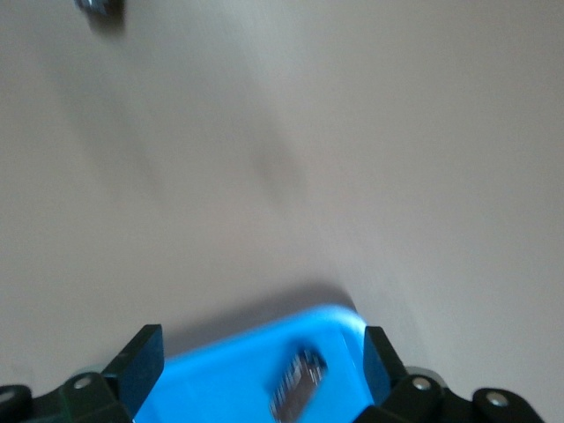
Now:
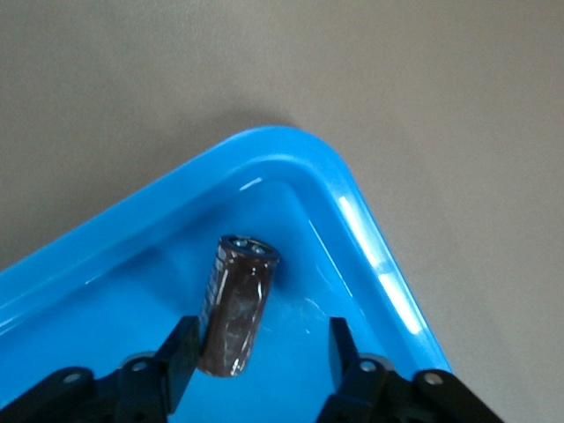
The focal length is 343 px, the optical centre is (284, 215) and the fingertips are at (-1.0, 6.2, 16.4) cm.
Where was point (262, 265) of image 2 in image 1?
[317, 368]
